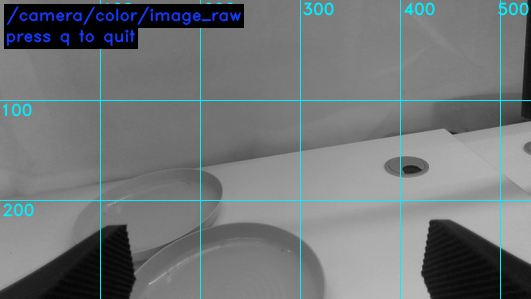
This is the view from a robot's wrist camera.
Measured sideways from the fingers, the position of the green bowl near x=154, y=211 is 0.160 m left.
